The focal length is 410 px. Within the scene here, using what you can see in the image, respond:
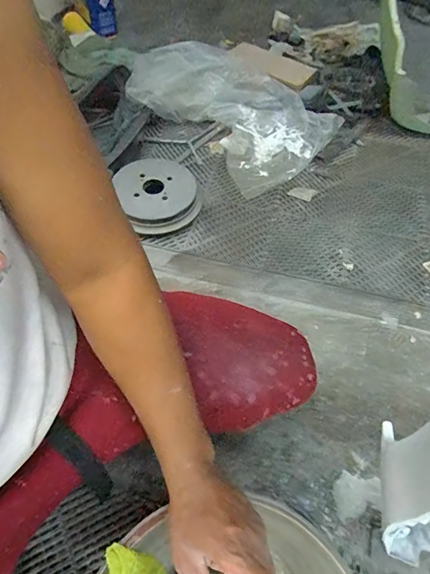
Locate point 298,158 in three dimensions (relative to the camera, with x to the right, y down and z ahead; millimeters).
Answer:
(243, -375, 1199)

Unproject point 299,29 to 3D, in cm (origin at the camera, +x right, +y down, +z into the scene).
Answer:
(30.7, -93.4, 148.9)

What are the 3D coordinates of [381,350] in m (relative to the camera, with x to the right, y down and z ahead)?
(0.369, 0.141, 0.909)

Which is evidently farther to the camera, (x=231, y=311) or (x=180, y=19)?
(x=180, y=19)

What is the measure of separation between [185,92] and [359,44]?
72.0 centimetres

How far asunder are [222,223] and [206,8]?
1565mm

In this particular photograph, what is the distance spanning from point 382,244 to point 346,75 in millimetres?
680

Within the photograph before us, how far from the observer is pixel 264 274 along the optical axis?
0.991 meters

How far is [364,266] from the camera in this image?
3.278 ft

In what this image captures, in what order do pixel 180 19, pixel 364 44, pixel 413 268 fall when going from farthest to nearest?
pixel 180 19 → pixel 364 44 → pixel 413 268

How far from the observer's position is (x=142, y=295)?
0.377 m

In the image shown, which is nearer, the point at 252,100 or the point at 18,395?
the point at 18,395

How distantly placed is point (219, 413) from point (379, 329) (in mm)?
567

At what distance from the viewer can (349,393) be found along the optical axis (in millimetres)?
858

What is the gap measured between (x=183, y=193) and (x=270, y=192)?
256 mm

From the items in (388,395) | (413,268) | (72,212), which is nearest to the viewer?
(72,212)

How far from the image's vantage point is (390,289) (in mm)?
973

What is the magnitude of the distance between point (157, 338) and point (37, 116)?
208 millimetres

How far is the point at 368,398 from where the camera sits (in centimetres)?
85.3

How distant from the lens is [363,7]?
5.148 ft

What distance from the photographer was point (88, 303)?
0.376 m

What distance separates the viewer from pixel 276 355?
1.701 feet

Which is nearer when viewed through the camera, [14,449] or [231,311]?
[14,449]
